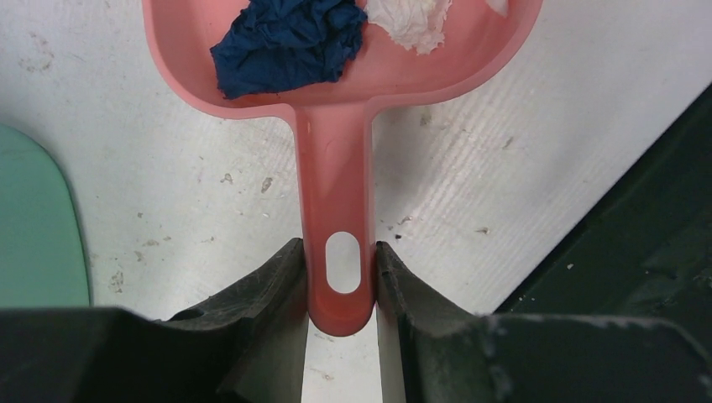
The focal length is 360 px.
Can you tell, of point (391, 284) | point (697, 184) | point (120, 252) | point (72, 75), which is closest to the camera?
point (391, 284)

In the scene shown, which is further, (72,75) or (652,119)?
(72,75)

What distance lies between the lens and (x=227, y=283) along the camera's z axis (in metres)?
0.244

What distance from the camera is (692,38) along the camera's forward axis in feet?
0.498

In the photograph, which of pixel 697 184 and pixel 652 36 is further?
pixel 697 184

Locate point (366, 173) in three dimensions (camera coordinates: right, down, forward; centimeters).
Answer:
(0.4, -1.1, 12.0)

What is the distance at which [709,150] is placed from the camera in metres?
0.167

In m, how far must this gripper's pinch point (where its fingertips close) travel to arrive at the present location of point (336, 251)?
0.021

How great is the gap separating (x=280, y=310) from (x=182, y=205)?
175mm

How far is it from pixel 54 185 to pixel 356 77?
0.667 feet

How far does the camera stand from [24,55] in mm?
202

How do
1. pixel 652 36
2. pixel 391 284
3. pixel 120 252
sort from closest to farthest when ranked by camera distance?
pixel 391 284 < pixel 652 36 < pixel 120 252

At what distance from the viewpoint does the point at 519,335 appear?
0.032 metres

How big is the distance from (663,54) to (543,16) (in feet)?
0.178

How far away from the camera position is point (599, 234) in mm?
192

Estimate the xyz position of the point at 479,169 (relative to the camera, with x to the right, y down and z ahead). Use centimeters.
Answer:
(6.5, -1.9, 18.8)

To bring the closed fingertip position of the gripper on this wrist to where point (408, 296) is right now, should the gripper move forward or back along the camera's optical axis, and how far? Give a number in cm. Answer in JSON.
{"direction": "back", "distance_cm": 6.3}

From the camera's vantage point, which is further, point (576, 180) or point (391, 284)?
point (576, 180)

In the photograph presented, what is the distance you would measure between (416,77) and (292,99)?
0.155 feet

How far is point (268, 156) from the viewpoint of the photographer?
8.00 inches

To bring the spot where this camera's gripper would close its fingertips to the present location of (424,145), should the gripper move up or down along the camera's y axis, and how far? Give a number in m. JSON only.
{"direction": "up", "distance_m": 0.048}

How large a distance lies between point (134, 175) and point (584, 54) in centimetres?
25.1

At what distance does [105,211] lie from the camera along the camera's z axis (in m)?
0.236

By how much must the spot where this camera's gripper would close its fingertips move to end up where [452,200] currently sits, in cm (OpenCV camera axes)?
(5.8, -2.0, 4.7)

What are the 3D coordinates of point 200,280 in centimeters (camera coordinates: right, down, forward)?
(-10.5, 5.0, 24.7)

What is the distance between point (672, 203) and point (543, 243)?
62 mm

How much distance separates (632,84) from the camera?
0.162 meters
